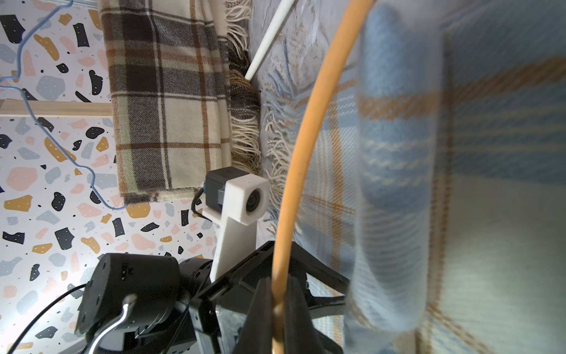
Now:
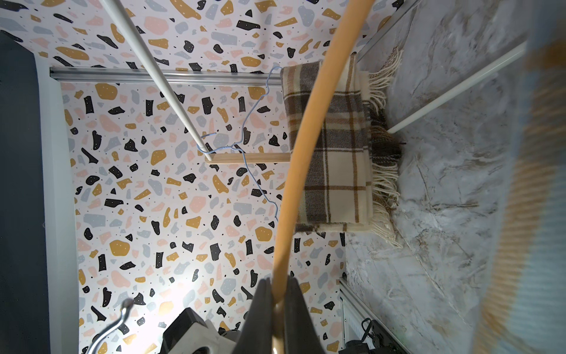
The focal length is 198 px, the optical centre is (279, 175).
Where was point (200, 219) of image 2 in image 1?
[30, 199]
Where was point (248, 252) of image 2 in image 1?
[118, 233]
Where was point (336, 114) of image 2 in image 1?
[178, 49]
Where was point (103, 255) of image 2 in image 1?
out of view
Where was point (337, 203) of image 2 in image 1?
[181, 165]
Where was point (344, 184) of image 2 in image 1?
[190, 141]
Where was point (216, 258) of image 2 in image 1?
[67, 246]
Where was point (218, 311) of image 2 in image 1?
[81, 308]
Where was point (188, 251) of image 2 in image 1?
[16, 243]
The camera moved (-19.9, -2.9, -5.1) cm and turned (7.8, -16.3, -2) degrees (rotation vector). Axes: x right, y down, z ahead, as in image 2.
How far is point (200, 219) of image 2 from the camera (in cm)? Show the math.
In image 1: (30, 199)
Lens distortion: small
With the camera's turn undone = (30, 199) rotated by (-7.8, 16.3, 2) degrees = (135, 212)
Parallax in x = 135 - 200 = -65 px
Pixels from centre = 135 - 279 = -144 px
Depth = (focal length × move right - pixels from centre × move ahead) / parallax = (198 × (-19.9) - (-144) × (-5.1)) / (-65) = (-3940.2 - 734.4) / (-65) = -4674.6 / (-65) = 71.9 cm
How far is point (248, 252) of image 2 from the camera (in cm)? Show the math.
In image 1: (118, 233)
Lens distortion: small
With the camera's turn undone = (118, 233) rotated by (-7.8, 16.3, 2) degrees = (189, 247)
Parallax in x = 189 - 248 = -59 px
Pixels from centre = 189 - 279 = -90 px
Depth = (focal length × move right - pixels from centre × move ahead) / parallax = (198 × (-19.9) - (-90) × (-5.1)) / (-59) = (-3940.2 - 459) / (-59) = -4399.2 / (-59) = 74.6 cm
